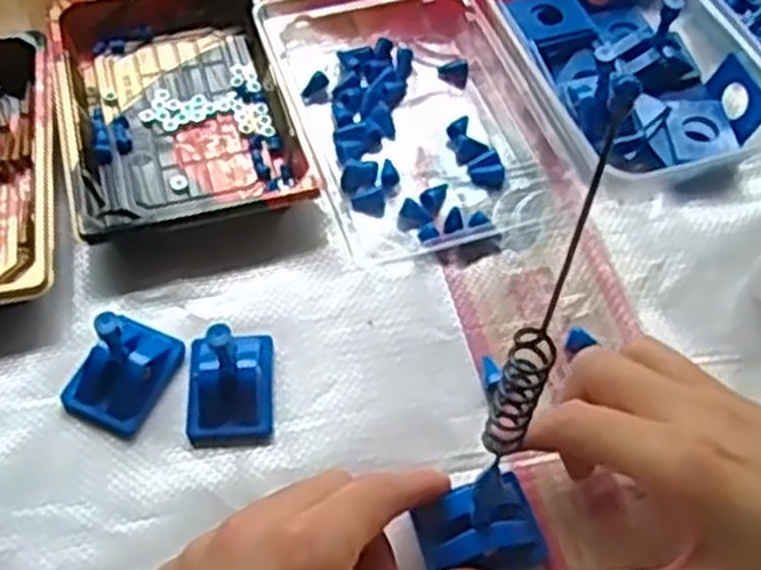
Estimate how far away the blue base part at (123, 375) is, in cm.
37.7
